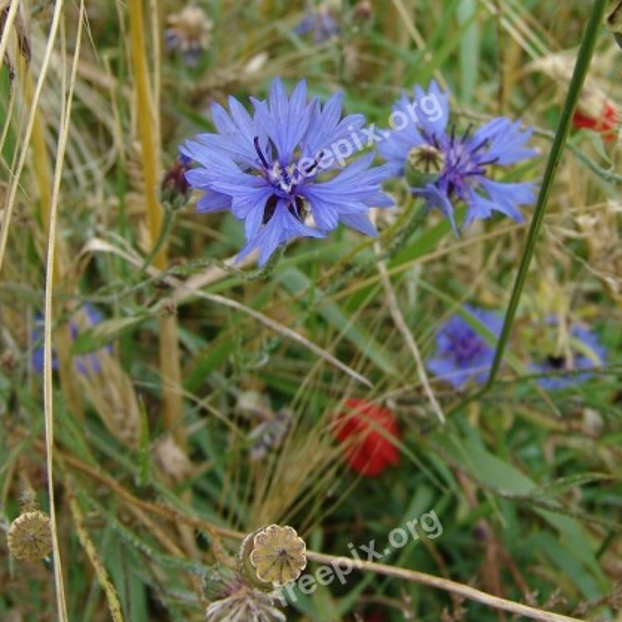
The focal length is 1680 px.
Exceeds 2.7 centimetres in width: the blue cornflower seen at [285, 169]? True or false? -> true
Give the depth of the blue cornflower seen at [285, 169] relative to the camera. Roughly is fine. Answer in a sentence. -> The estimated depth of the blue cornflower seen at [285, 169] from the camera is 0.34 metres.
